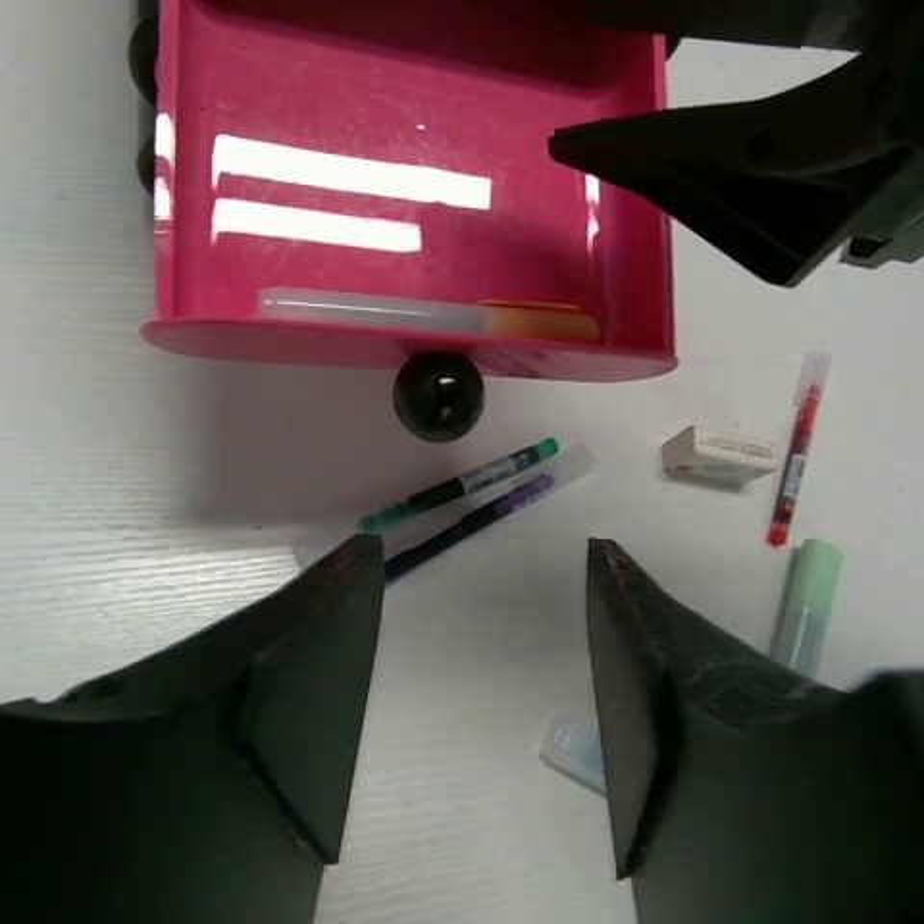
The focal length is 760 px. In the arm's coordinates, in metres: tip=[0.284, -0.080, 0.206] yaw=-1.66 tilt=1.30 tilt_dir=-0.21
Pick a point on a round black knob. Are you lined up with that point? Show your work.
Round black knob: pixel (439, 385)
Where the gripper would land if it went straight down: (310, 673)
Error right in the image ≈ 0.011 m
Error up in the image ≈ 0.074 m
Image right, in the arm's axes = (cos(yaw), sin(yaw)) = (cos(-1.66), sin(-1.66)) = (-0.089, -0.996)
Image up, in the arm's axes = (-sin(yaw), cos(yaw)) = (0.996, -0.089)
Move = error right × image right + error up × image up = 0.011 × (-0.089, -0.996) + 0.074 × (0.996, -0.089) = (0.073, -0.018) m
Goal = tip + move = (0.284, -0.080) + (0.073, -0.018) = (0.357, -0.098) m
Distance to move = √(0.073² + (-0.018)²) = 0.075 m
Lined up (within 0.02 m)? 0.075 ≥ 0.02, so no
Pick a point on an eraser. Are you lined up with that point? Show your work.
Eraser: pixel (736, 461)
Where the gripper would land if it went straight down: (310, 673)
Error right in the image ≈ 0.206 m
Error up in the image ≈ 0.117 m
Image right, in the arm's axes = (cos(yaw), sin(yaw)) = (cos(-1.66), sin(-1.66)) = (-0.089, -0.996)
Image up, in the arm's axes = (-sin(yaw), cos(yaw)) = (0.996, -0.089)
Move = error right × image right + error up × image up = 0.206 × (-0.089, -0.996) + 0.117 × (0.996, -0.089) = (0.098, -0.216) m
Goal = tip + move = (0.284, -0.080) + (0.098, -0.216) = (0.382, -0.296) m
Distance to move = √(0.098² + (-0.216)²) = 0.237 m
Lined up (within 0.02 m)? 0.237 ≥ 0.02, so no
